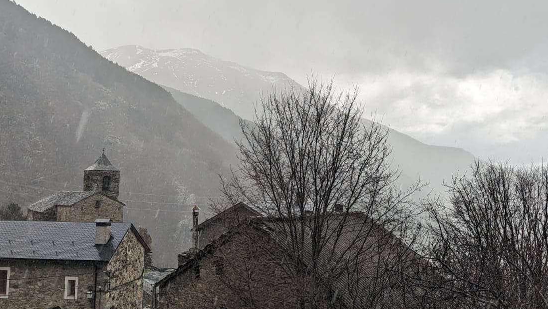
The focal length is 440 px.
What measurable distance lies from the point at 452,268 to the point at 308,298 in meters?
3.14

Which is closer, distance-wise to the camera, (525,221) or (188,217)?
(525,221)

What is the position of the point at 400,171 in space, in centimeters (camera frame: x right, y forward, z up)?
(419, 1477, -55)

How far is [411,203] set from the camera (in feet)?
44.3

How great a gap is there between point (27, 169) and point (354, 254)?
76497 mm

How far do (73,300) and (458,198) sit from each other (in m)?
17.4

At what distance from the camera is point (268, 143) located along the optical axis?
12.3m

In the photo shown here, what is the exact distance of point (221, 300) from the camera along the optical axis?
13.8m

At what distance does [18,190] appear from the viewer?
228 feet

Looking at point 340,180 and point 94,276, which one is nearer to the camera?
point 340,180

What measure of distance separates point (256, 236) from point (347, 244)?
4.53 metres

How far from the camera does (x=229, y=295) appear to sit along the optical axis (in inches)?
525

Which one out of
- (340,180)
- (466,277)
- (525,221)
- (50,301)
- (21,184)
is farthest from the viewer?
(21,184)

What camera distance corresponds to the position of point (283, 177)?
12354mm

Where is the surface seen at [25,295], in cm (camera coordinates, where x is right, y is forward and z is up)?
(-1117, 1921, -631)

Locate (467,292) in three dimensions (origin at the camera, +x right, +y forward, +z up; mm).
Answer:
(2309, 5341, -1646)

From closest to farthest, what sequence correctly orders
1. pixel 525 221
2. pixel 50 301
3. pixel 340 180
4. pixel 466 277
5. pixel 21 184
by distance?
pixel 466 277 → pixel 340 180 → pixel 525 221 → pixel 50 301 → pixel 21 184

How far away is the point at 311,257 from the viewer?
11451 millimetres

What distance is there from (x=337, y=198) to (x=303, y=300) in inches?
121

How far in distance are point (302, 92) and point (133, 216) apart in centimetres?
6699

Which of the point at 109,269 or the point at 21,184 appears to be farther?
the point at 21,184

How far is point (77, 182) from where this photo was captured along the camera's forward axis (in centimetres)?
7734

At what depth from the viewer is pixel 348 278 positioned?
9.89 meters
